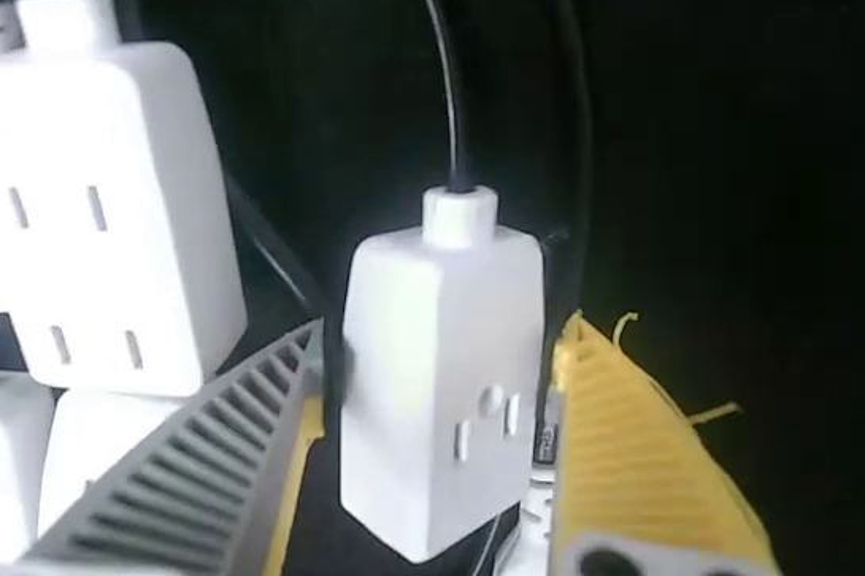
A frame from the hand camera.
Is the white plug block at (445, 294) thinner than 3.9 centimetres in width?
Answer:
yes
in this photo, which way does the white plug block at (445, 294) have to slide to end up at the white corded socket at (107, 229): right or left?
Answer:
left
